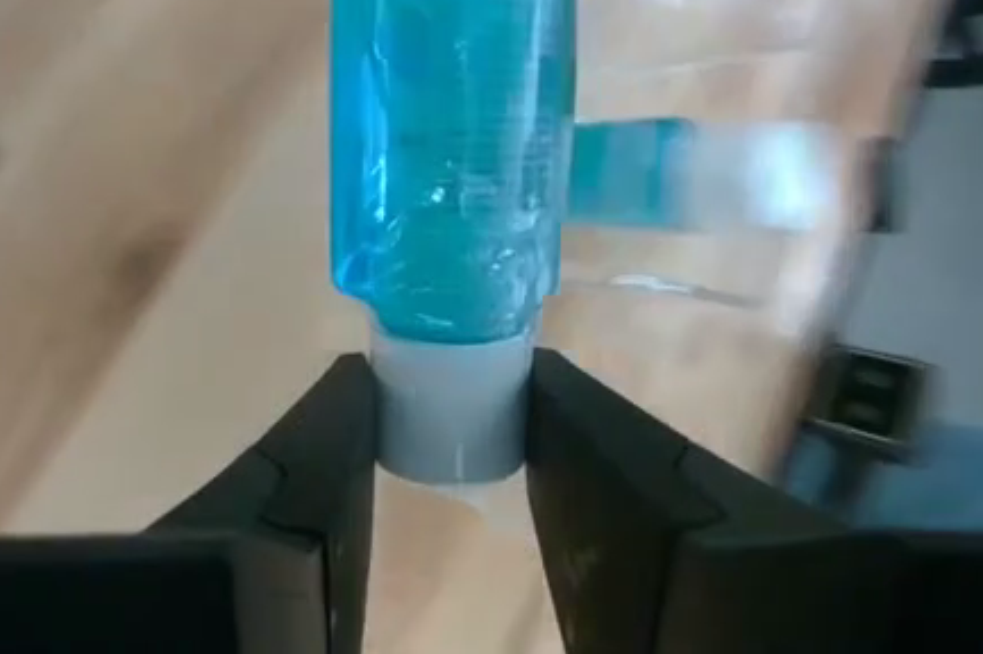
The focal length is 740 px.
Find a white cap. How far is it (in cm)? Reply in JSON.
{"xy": [452, 387], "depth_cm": 9.4}
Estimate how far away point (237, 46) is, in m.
0.18
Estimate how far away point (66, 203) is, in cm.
16.0
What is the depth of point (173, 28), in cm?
17.1
